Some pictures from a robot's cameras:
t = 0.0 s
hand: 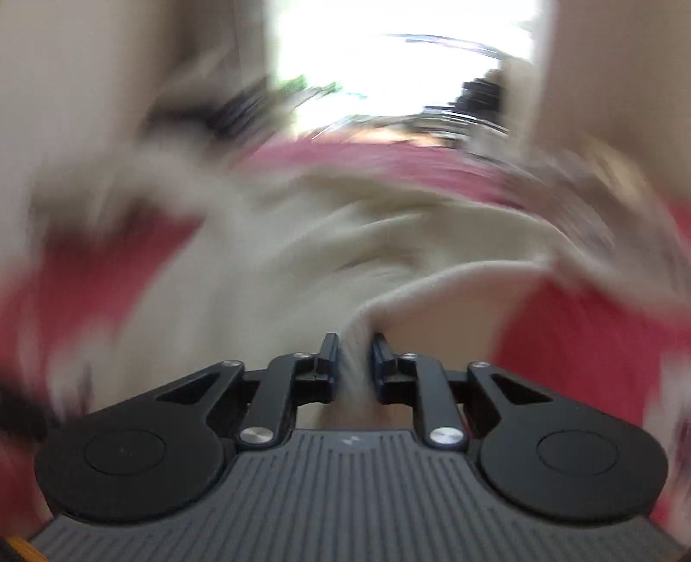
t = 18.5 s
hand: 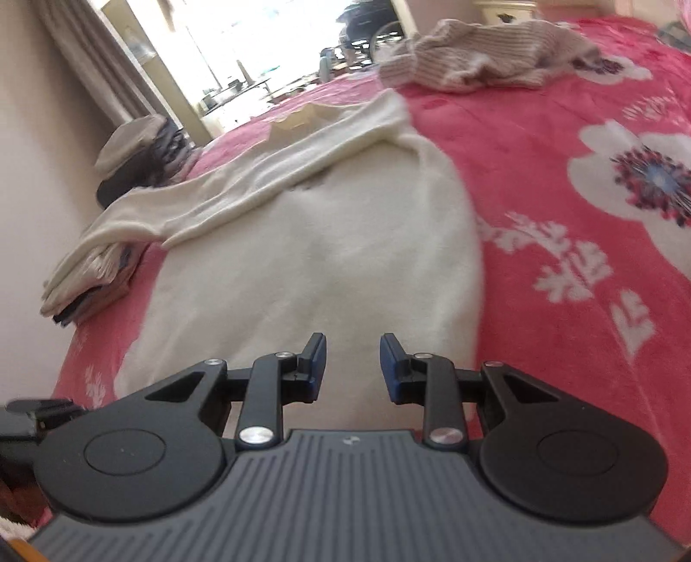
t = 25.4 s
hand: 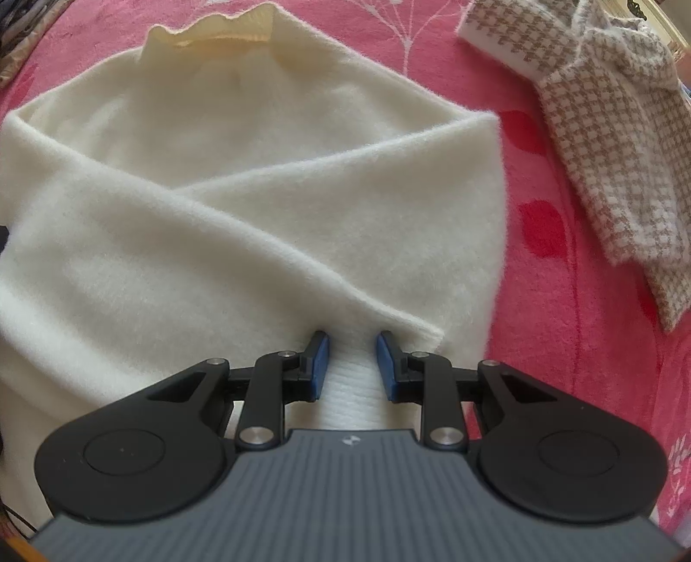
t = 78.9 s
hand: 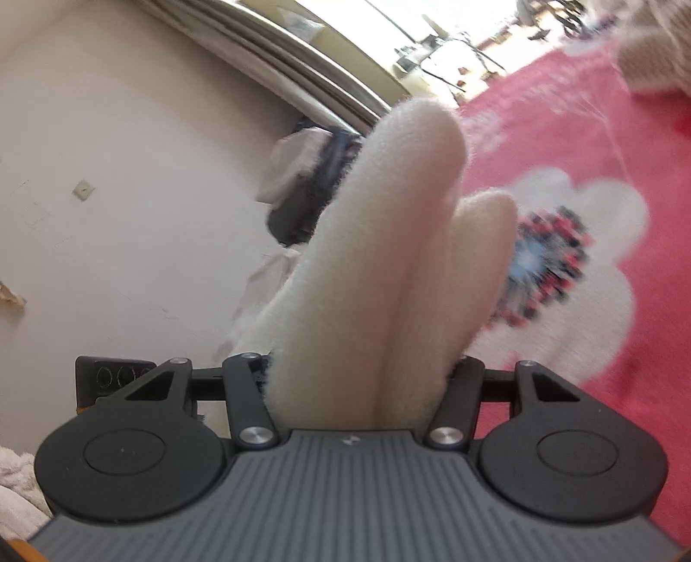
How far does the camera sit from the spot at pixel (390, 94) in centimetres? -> 192.6 cm
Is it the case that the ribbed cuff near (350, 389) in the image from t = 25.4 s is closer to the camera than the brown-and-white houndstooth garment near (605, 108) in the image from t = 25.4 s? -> yes
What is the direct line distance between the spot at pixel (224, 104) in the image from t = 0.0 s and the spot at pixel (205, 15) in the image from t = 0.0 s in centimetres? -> 122.3 cm
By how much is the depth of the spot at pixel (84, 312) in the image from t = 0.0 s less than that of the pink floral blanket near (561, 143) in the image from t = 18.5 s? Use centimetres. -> 4.2 cm
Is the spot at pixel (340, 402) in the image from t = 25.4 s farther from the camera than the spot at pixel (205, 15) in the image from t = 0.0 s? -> no
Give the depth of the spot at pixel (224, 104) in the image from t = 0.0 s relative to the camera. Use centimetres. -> 61.7 cm
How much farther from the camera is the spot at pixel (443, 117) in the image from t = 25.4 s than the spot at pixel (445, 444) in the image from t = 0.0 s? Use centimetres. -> 10.6 cm
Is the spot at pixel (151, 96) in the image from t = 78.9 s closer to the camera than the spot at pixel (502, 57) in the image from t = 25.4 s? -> no
